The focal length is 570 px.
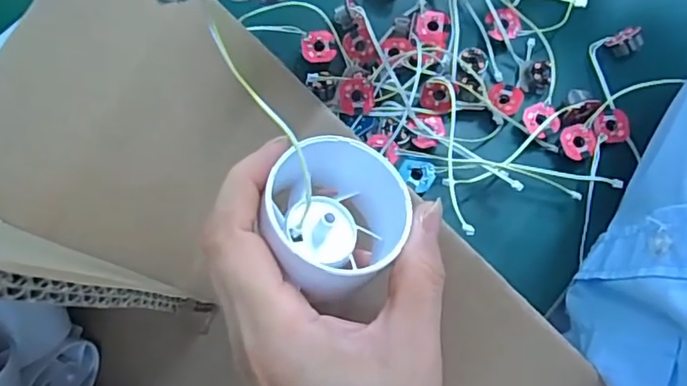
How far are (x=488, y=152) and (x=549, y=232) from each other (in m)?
0.06

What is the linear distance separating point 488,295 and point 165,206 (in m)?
0.15

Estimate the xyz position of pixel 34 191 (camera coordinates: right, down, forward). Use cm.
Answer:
(-14.9, -0.1, 27.4)

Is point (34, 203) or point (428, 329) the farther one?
point (34, 203)

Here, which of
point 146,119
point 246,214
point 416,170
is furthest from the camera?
point 416,170

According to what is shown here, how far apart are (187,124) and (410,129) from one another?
0.12 metres

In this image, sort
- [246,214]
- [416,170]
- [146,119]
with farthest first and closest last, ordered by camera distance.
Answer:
1. [416,170]
2. [146,119]
3. [246,214]

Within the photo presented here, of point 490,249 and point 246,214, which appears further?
point 490,249

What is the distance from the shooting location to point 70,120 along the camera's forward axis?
26.9 centimetres

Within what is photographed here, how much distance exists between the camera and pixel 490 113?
1.043 ft

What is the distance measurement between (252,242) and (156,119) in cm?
11.7

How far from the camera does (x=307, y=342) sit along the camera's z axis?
0.17m

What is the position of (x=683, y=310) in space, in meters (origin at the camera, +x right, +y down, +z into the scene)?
(0.115, 0.040, 0.192)

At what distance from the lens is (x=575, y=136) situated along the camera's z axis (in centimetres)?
31.7

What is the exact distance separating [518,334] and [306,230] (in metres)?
0.10

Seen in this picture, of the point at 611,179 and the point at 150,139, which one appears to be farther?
the point at 611,179

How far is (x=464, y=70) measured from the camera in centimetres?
32.0

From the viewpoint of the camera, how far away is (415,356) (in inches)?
6.91

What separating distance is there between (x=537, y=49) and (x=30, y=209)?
0.29 metres

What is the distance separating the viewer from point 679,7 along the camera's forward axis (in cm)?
39.2

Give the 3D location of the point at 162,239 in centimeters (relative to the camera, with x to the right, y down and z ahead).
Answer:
(-8.4, 2.2, 26.4)

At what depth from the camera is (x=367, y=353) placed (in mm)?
174

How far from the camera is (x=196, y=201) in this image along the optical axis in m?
0.26
